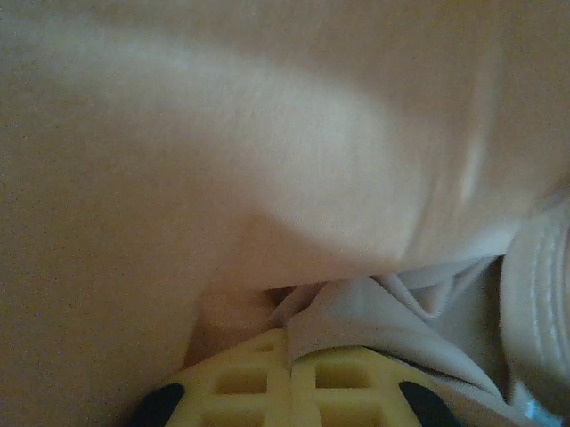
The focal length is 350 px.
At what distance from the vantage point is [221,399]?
0.197ft

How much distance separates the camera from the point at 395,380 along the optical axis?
0.064 meters

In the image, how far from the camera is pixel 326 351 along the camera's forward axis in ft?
0.245

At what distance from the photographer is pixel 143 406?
5.9 centimetres

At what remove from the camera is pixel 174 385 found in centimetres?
6.4

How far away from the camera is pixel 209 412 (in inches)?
2.31

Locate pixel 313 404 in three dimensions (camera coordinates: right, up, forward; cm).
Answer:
(0.5, -3.2, 5.8)

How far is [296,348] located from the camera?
73 mm

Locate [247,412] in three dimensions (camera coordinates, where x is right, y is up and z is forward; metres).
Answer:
(-0.007, -0.034, 0.059)

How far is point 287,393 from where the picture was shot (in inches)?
2.41

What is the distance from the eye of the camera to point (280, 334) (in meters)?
0.085

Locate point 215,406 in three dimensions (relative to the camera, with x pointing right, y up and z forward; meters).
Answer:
(-0.012, -0.033, 0.059)
